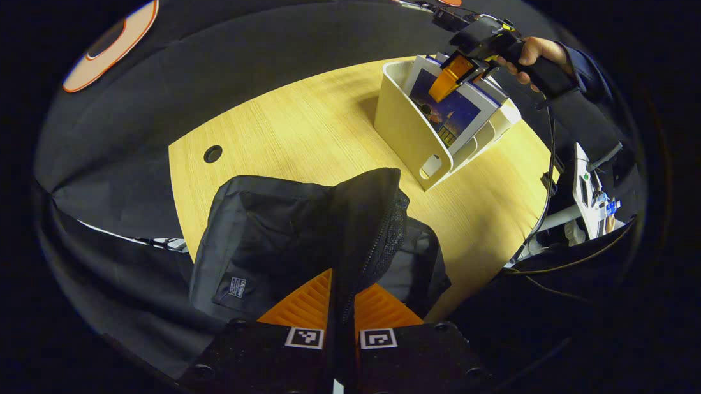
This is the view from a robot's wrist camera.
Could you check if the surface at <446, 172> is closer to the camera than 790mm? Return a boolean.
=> true
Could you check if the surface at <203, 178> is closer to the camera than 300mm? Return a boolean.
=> false
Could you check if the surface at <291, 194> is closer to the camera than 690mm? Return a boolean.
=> true
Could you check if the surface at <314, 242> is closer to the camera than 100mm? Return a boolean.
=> false
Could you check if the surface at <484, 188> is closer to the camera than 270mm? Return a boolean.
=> false
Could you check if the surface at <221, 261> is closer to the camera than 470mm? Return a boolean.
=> true
